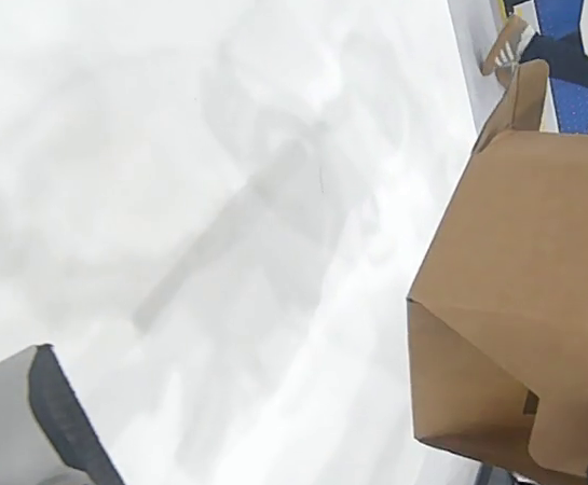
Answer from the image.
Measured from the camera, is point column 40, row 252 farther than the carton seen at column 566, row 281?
yes
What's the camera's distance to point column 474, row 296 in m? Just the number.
0.141
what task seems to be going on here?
handling or packing a cardboard box
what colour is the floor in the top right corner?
blue
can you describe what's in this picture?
a brown cardboard box sits on the right of a shiny white surface, with a dark-edged gripper part at the lower left and someone's tan shoe with white stripes near a blue floor at the top right.
